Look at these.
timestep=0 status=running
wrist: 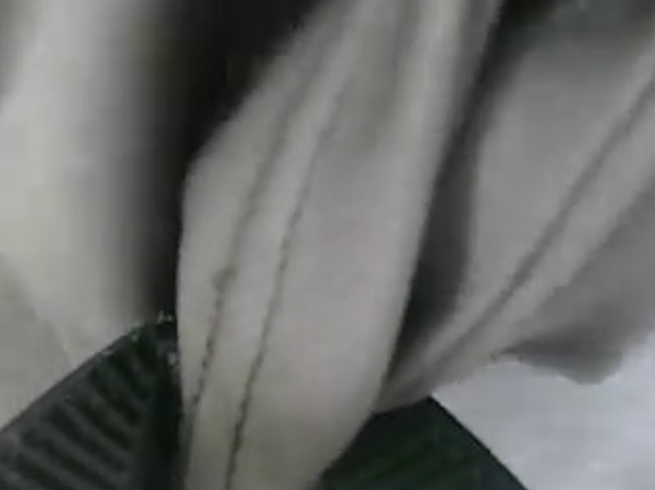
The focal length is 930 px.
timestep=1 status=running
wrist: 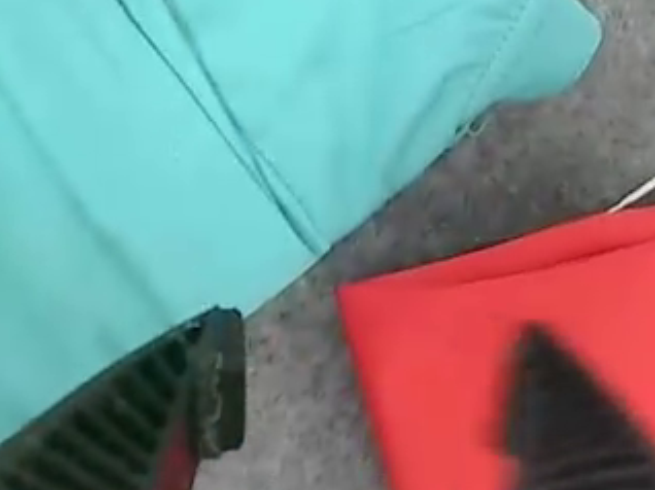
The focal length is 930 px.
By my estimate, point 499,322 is 0.259 meters from the camera.
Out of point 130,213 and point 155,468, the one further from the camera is point 130,213.
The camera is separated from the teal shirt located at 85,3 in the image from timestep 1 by 0.247 meters.
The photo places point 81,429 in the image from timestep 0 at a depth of 0.105 meters.
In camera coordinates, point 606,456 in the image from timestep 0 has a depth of 0.195 meters.
